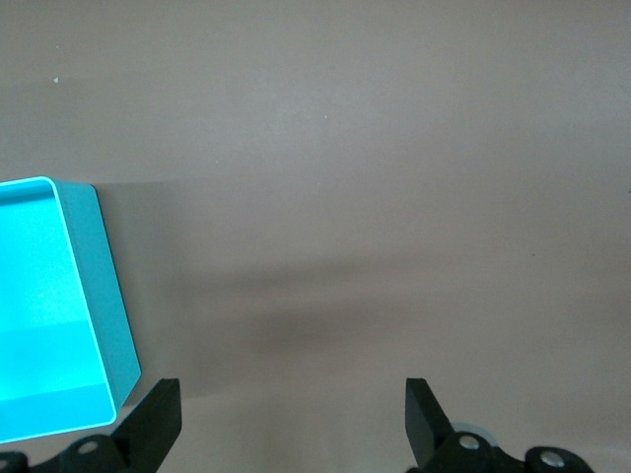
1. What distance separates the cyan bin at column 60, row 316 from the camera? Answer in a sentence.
The camera is separated from the cyan bin at column 60, row 316 by 57.4 cm.
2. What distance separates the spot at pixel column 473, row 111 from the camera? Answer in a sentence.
The camera is separated from the spot at pixel column 473, row 111 by 54.5 cm.
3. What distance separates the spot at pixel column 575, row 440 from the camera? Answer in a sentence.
The camera is separated from the spot at pixel column 575, row 440 by 65.0 cm.
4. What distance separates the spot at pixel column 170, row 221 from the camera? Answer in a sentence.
The camera is separated from the spot at pixel column 170, row 221 by 55.6 cm.
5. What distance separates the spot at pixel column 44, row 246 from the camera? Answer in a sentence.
The camera is separated from the spot at pixel column 44, row 246 by 55.3 cm.
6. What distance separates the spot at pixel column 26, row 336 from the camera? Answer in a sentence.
The camera is separated from the spot at pixel column 26, row 336 by 57.7 cm.
